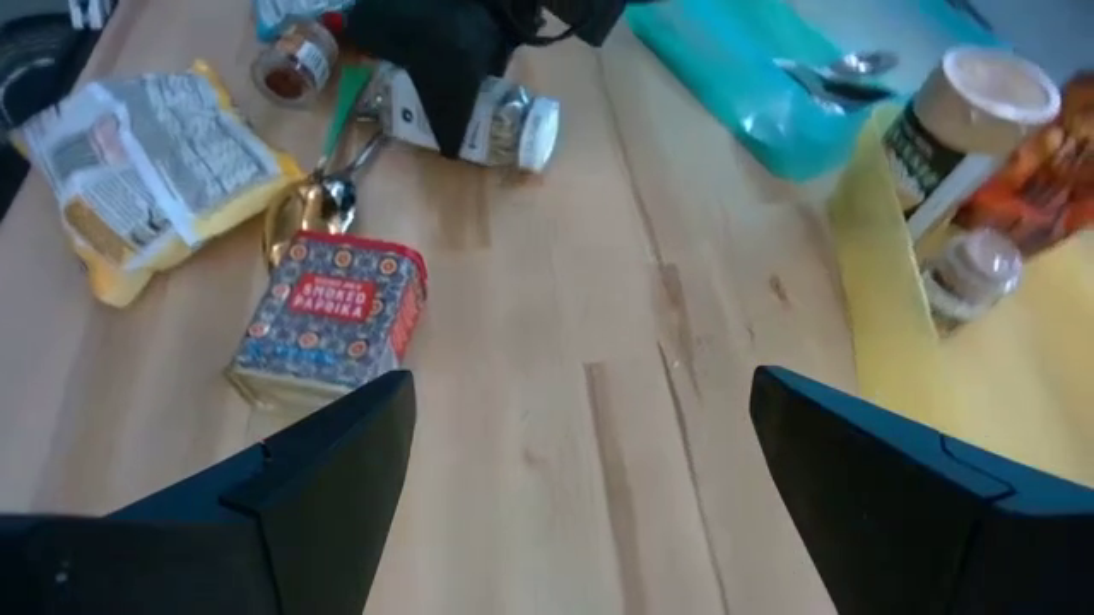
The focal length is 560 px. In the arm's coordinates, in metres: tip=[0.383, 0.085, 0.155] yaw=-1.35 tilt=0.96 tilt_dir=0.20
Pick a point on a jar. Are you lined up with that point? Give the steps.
Jar: pixel (513, 127)
Spot straight below the gripper: (558, 557)
Error right in the image ≈ -0.027 m
Error up in the image ≈ 0.228 m
Image right, in the arm's axes = (cos(yaw), sin(yaw)) = (cos(-1.35), sin(-1.35)) = (0.219, -0.976)
Image up, in the arm's axes = (-sin(yaw), cos(yaw)) = (0.976, 0.219)
Move = error right · image right + error up · image up = -0.027 · (0.219, -0.976) + 0.228 · (0.976, 0.219) = (0.217, 0.076) m
New position = tip + move = (0.383, 0.085) + (0.217, 0.076) = (0.600, 0.161) m
Distance to move = √(0.217² + 0.076²) = 0.230 m
Lined up (within 0.02 m)? 0.230 ≥ 0.02, so no
